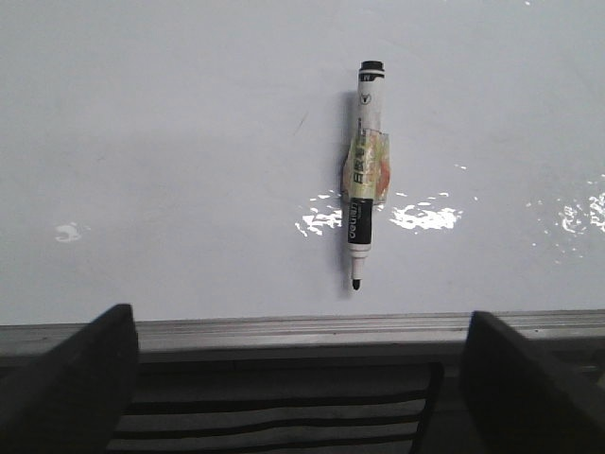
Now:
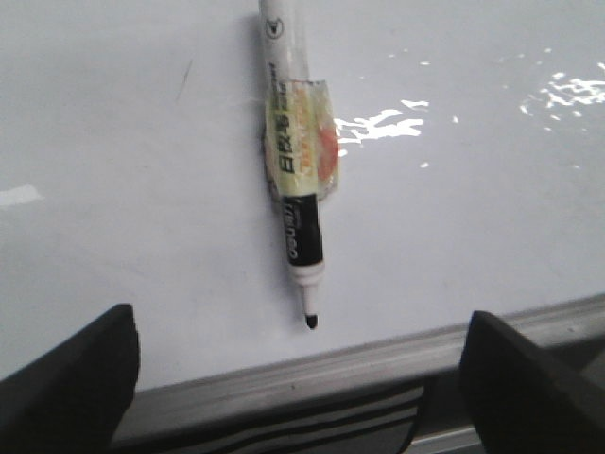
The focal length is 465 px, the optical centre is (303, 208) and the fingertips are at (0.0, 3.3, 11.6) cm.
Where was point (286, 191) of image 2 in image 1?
[354, 194]
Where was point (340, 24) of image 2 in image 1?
[402, 104]
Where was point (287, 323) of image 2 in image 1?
[337, 289]
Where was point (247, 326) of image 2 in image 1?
[309, 286]
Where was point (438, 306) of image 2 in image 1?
[442, 297]
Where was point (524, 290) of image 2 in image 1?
[505, 297]
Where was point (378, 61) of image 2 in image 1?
[422, 129]
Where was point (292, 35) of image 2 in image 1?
[375, 104]
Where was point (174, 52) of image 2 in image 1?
[297, 106]
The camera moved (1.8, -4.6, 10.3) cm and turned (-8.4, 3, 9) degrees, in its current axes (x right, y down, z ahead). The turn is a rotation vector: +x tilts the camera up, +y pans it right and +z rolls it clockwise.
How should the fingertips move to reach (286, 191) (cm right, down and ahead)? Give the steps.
Same point in image 1: (354, 194)
Lens distortion: small
With the camera's turn undone = (354, 194) rotated by (8.4, -3, -9) degrees = (322, 119)
Parallax in y = 119 - 191 = -72 px
Pixels from centre = 119 - 208 = -89 px
Depth = (focal length * move down - pixels from centre * move ahead) / parallax = (465 * (-4.6) - (-89) * 10.3) / (-72) = (-2139 - (-916.7)) / (-72) = -1222.3 / (-72) = 17.0 cm
Right of the camera = (x - centre x) * depth / focal length = (286 - 303) * 17.0 / 465 = -0.6 cm
Down from the camera = (y - centre y) * depth / focal length = (191 - 208) * 17.0 / 465 = -0.6 cm
Offset = (right, down, depth) - fingertips = (-0.6, -0.6, 17.0) - (0.0, 3.3, 11.6) = (-0.6, -3.9, 5.4) cm
Would closing now pinch that exact spot? no
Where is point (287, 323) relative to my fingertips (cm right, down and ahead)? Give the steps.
Same point in image 1: (337, 289)
Lens distortion: small
With the camera's turn undone = (337, 289) rotated by (8.4, -3, -9) degrees = (319, 216)
Parallax in y = 216 - 323 = -107 px
Pixels from centre = 216 - 208 = 8 px
Depth = (focal length * move down - pixels from centre * move ahead) / parallax = (465 * (-4.6) - 8 * 10.3) / (-107) = (-2139 - 82.4) / (-107) = -2221.4 / (-107) = 20.8 cm
Right of the camera = (x - centre x) * depth / focal length = (287 - 303) * 20.8 / 465 = -0.7 cm
Down from the camera = (y - centre y) * depth / focal length = (323 - 208) * 20.8 / 465 = 5.1 cm
Offset = (right, down, depth) - fingertips = (-0.7, 5.1, 20.8) - (0.0, 3.3, 11.6) = (-0.7, 1.8, 9.2) cm
Would closing now pinch that exact spot? no
